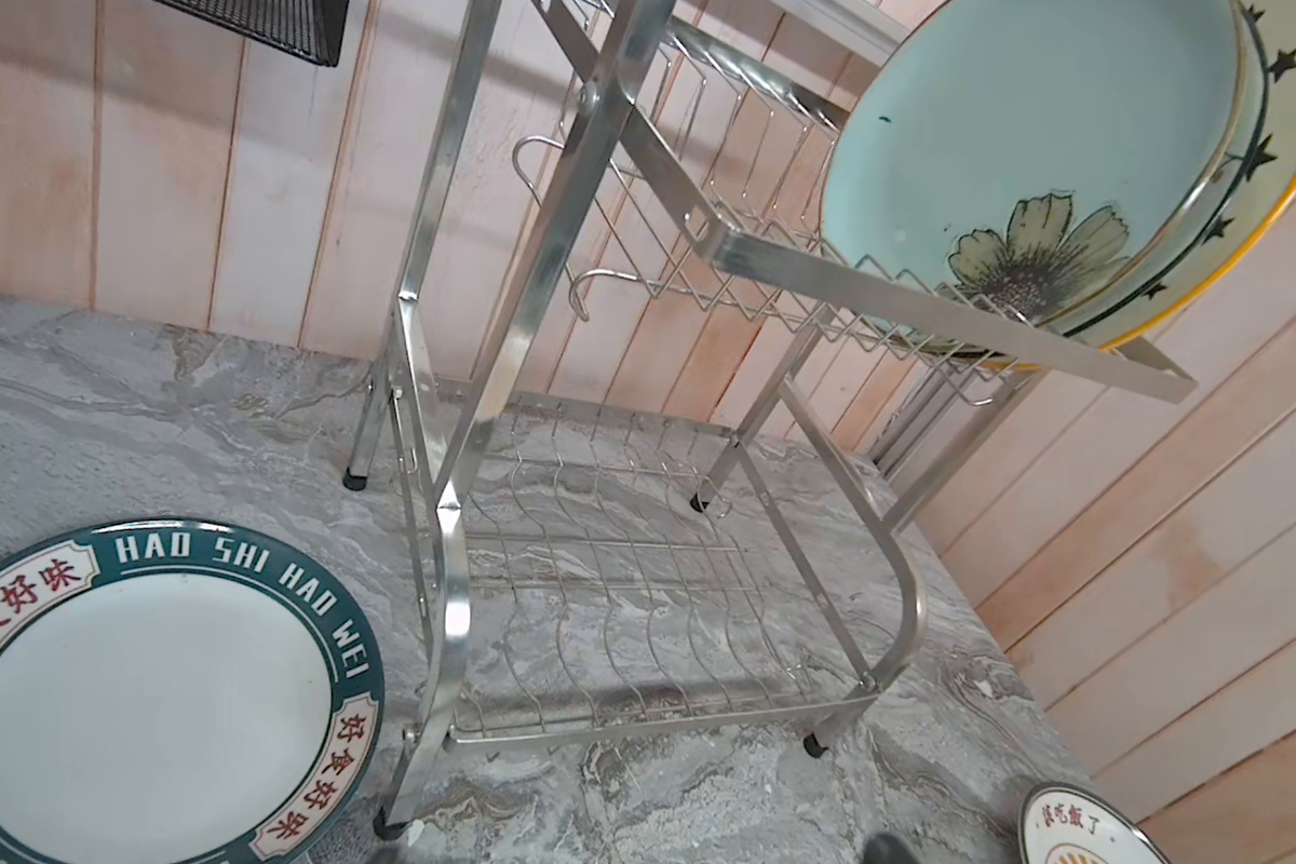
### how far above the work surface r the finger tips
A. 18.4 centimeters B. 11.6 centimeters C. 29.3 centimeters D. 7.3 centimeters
C.

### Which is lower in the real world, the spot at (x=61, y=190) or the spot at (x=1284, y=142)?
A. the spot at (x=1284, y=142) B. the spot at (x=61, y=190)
B.

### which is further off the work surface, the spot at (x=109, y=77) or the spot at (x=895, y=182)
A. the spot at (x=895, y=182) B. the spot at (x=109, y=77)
A.

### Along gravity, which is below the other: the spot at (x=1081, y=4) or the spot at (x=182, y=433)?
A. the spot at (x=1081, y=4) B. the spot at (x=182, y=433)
B.

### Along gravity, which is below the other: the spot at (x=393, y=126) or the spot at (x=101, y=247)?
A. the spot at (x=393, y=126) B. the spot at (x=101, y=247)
B.

